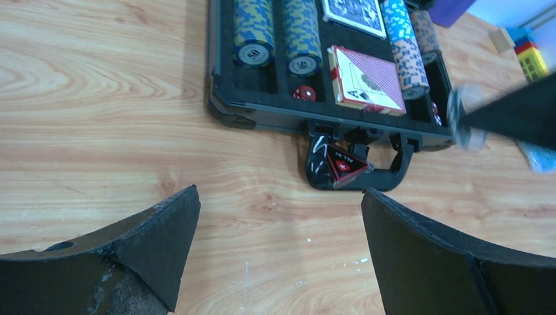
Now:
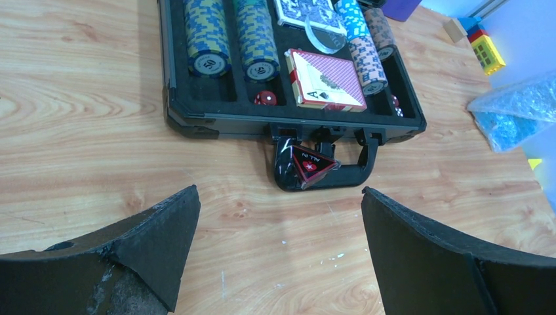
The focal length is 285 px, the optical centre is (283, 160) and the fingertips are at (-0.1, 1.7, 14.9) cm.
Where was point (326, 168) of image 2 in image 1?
[358, 170]
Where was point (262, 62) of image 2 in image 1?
[305, 56]
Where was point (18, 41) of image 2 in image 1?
[75, 19]
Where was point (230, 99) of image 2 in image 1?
[270, 91]
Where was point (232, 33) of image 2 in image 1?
[278, 25]
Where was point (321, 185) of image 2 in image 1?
[352, 186]
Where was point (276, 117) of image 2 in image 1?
[314, 113]
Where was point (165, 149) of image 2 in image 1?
[202, 135]
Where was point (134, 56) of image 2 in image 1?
[180, 41]
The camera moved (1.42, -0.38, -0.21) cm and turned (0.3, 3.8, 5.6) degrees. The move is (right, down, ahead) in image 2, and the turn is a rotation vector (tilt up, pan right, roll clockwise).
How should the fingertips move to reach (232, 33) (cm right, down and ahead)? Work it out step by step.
Match in image 1: (278, 25)
Lens distortion: small
Corrected for the turn = (278, 25) rotated by (-0.3, -3.8, -5.6) degrees = (246, 28)
Parallax in x = 246 − 232 = 14 px
Pixels from centre = 246 − 283 = -37 px
Depth = (focal length × move right − pixels from centre × move ahead) / parallax = (285 × 1.42 − (-37) × (-0.21)) / 14 = (404.7 − 7.77) / 14 = 396.93 / 14 = 28.4 cm
Right of the camera = (x − centre x) × depth / focal length = (232 − 283) × 28.4 / 285 = -5.1 cm
Down from the camera = (y − centre y) × depth / focal length = (33 − 160) × 28.4 / 285 = -12.7 cm
Offset = (right, down, depth) − fingertips = (-5.1, -12.7, 28.4) − (-0.1, 1.7, 14.9) = (-5.0, -14.4, 13.5) cm
Between the fingers? no
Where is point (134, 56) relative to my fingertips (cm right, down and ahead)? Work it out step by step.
Match in image 1: (180, 41)
Lens distortion: small
Corrected for the turn = (180, 41) rotated by (-0.3, -3.8, -5.6) degrees = (147, 51)
Parallax in x = 147 − 134 = 13 px
Pixels from centre = 147 − 283 = -136 px
Depth = (focal length × move right − pixels from centre × move ahead) / parallax = (285 × 1.42 − (-136) × (-0.21)) / 13 = (404.7 − 28.56) / 13 = 376.14 / 13 = 28.9 cm
Right of the camera ≈ -15.2 cm
Down from the camera ≈ -10.7 cm
Offset = (right, down, depth) − fingertips = (-15.2, -10.7, 28.9) − (-0.1, 1.7, 14.9) = (-15.1, -12.4, 14.0) cm
Between the fingers? no
